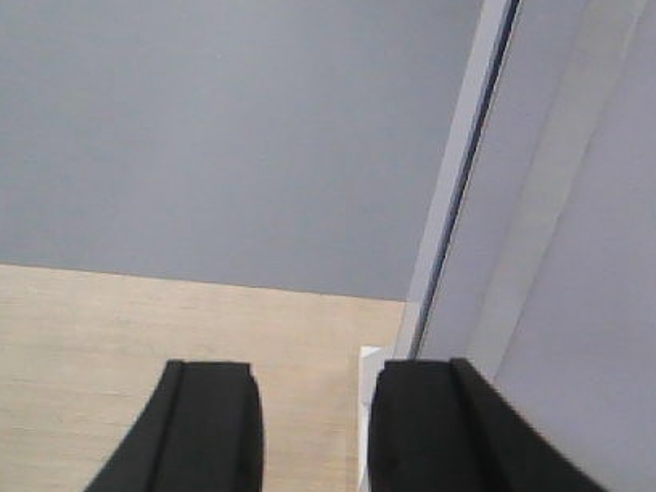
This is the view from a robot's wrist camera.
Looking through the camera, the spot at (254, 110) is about 1.85 metres away.
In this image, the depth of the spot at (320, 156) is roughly 1.75 metres.
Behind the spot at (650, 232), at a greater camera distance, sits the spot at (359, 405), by 0.78 metres.
